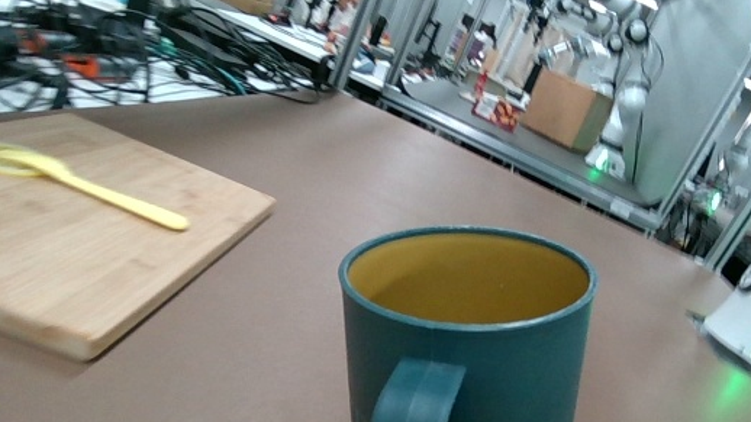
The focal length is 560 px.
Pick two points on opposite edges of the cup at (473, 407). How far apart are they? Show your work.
Real size ≈ 6.6 cm
Edge pixels: (353, 418), (575, 399)
Size in the image = sqrt((575 - 353)^2 + (418 - 399)^2) = 223 px
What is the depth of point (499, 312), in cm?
20.8
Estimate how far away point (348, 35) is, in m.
1.511
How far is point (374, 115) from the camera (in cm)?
151.5
